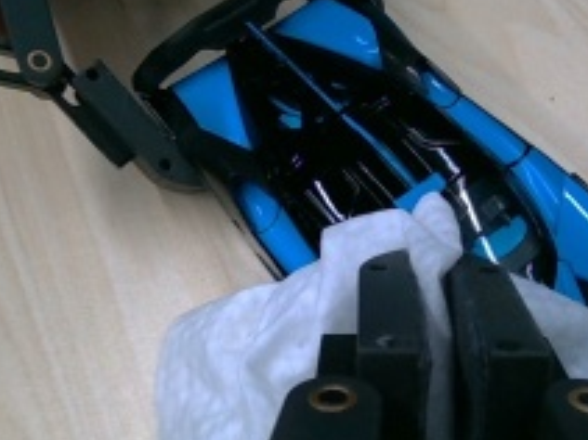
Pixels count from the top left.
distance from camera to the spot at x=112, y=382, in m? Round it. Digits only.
0.15
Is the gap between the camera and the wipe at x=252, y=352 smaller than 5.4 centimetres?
No.
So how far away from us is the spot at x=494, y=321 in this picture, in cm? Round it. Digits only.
7
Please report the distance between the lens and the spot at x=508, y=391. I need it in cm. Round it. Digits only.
7
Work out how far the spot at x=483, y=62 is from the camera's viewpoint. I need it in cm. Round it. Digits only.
18
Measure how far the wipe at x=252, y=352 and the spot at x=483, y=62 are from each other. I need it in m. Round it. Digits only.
0.13
